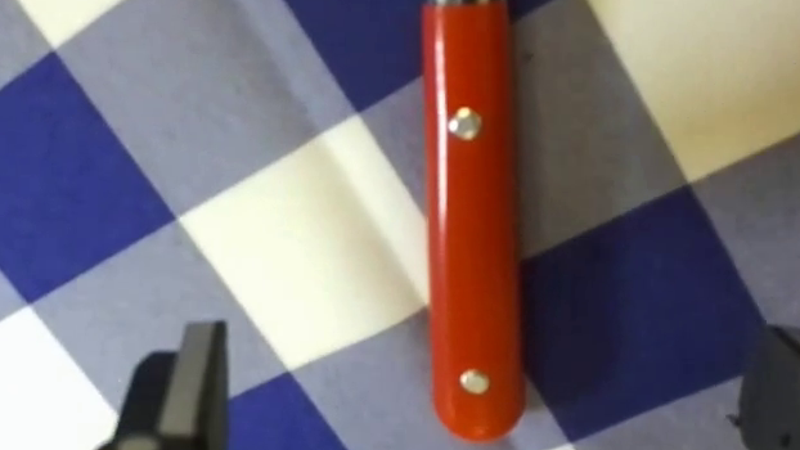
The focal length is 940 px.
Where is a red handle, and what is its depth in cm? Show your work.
Position in the image: (472, 246)
Endpoints: (428, 223), (514, 220)
Span in the image = √((514 - 428)² + (223 - 220)²) = 86 px
Actual span ≈ 1.6 cm
Depth = focal length · actual span / span in the image = 940 · 1.6 / 86 = 17.5 cm
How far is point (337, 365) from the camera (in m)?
0.205
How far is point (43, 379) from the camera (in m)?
0.224
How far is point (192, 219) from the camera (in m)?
0.196
